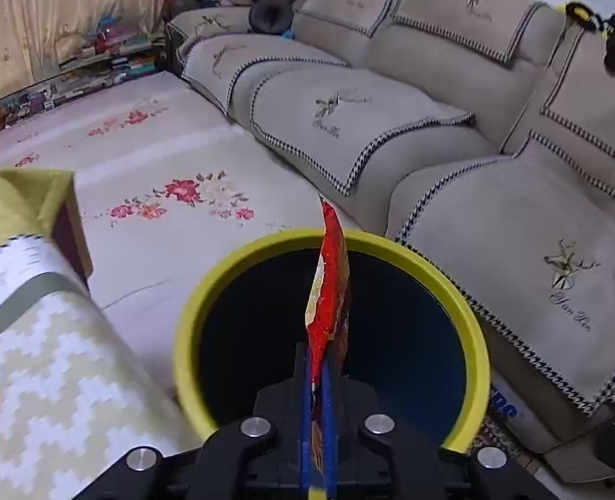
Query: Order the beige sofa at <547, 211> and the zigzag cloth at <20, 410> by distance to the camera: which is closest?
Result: the zigzag cloth
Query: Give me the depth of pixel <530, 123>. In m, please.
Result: 0.999 m
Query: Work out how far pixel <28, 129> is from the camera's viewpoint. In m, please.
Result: 1.513 m
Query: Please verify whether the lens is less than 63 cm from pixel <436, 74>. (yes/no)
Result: no
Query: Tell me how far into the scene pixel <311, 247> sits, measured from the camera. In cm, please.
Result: 36.0 cm
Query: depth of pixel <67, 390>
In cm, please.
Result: 17.6 cm
